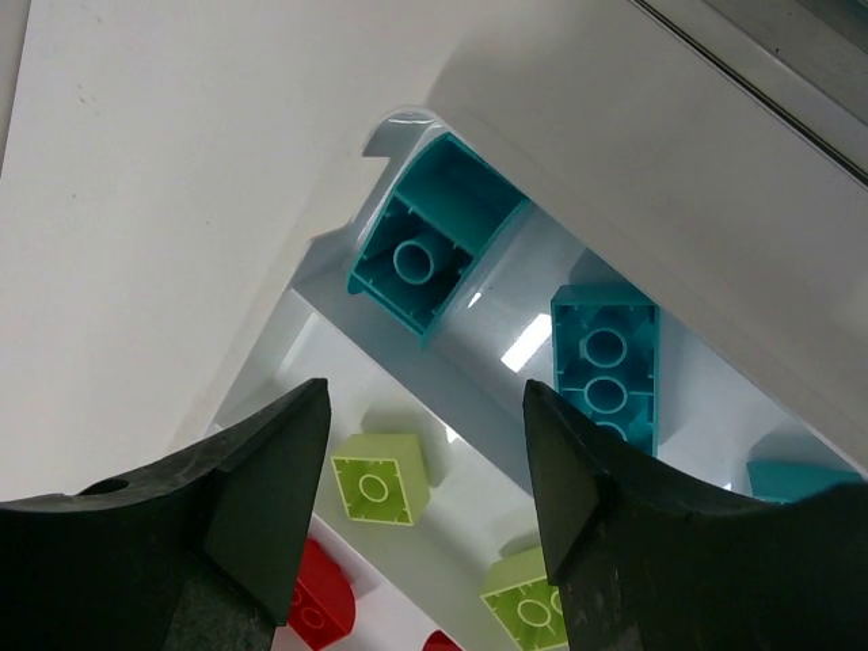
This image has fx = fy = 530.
[request] In the camera view, which way is the yellow-green brick at column 381, row 474 from the teal-blue lego at column 604, row 324: left or right?
Options: left | right
[reply] left
[request] Is my hand over to the right of the red lego at column 323, row 602?
Options: Yes | No
[reply] Yes
[request] In image coordinates, must the yellow-green brick at column 381, row 474 move up or down to reach the red lego at column 323, row 602?
Options: down | up
[reply] down
[request] Camera-relative depth: does the red lego at column 323, row 602 move closer or farther to get to the teal-blue lego at column 604, row 324?
Options: farther | closer
[reply] closer
